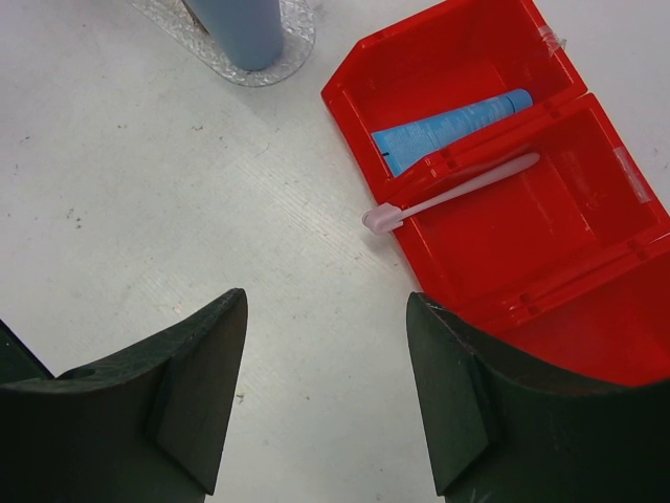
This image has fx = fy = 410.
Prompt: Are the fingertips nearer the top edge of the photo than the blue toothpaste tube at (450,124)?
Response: No.

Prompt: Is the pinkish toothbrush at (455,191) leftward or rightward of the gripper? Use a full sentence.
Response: With respect to the fingers, the pinkish toothbrush at (455,191) is located on the right.

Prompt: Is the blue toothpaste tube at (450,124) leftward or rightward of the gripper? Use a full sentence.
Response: With respect to the fingers, the blue toothpaste tube at (450,124) is located on the right.

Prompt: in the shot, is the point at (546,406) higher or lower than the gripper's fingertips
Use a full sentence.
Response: In the shot, the point at (546,406) appears lower than the gripper's fingertips.

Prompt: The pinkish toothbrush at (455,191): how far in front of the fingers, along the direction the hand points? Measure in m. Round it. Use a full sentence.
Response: For the fingertips to be even with the pinkish toothbrush at (455,191), the arm must advance 0.18 metres.

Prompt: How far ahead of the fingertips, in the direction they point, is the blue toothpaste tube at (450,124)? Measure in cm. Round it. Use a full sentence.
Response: Looking down the gripper's axis, the fingertips are behind the blue toothpaste tube at (450,124) by 23 centimetres.

